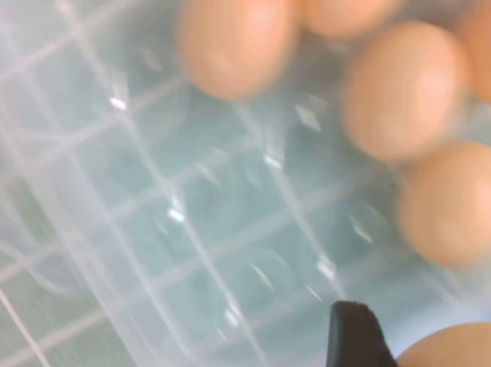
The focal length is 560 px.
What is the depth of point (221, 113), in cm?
25.4
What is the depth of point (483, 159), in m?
0.213
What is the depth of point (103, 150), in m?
0.261
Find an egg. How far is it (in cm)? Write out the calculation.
Position in the image: (405, 90)
Edges: (352, 65), (455, 116)
Size in pixels = sqrt((455 - 352)**2 + (116 - 65)**2) = 115 px
Physical size ~ 4.4 cm
Depth = focal length * physical size / size in pixels = 560 * 4.4 / 115 = 21.4 cm
